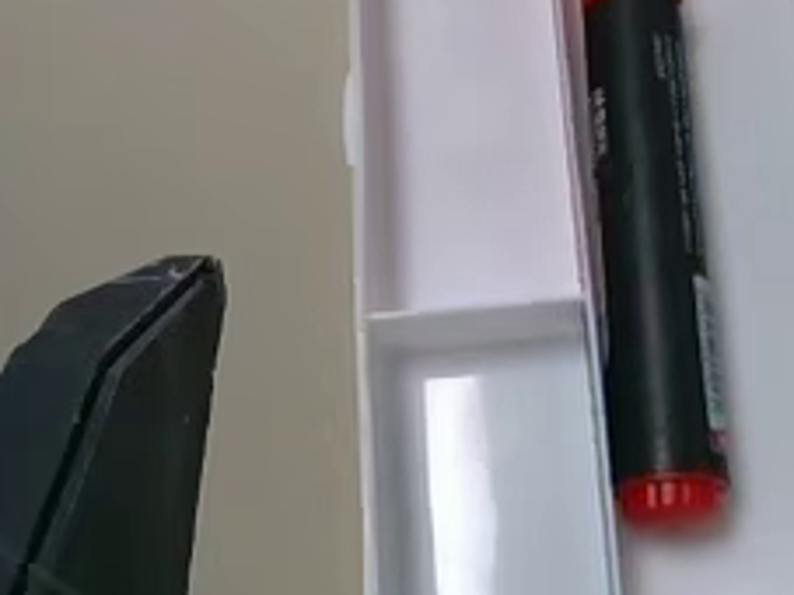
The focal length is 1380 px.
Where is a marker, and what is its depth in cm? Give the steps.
Pixel: (659, 341)
Edge pixels: (598, 196), (692, 189)
Apparent span = √((692 − 598)² + (196 − 189)²) = 94 px
True span ≈ 1.6 cm
Distance from the camera = focal length × true span / apparent span = 1380 × 1.6 / 94 = 23.5 cm
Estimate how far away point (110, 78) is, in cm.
26.8
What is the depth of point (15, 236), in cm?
25.4
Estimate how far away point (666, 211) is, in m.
0.228
